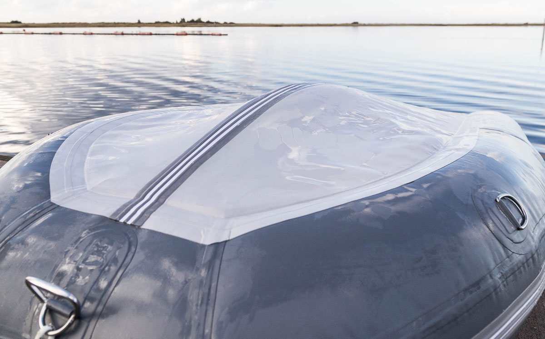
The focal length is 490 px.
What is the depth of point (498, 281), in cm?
68.0
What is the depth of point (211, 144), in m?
0.736
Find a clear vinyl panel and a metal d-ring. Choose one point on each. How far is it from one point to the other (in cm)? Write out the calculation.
Clear vinyl panel: pixel (259, 159), depth ≈ 72.4 cm
Metal d-ring: pixel (517, 206), depth ≈ 76.7 cm
Offset across the image ≈ 40.8 cm
Depth offset = 76.7 - 72.4 = 4.3 cm
Total distance = √(offset across the image² + depth offset²) = √(40.8² + 4.3²) = 41.0 cm
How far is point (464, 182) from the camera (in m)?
0.746
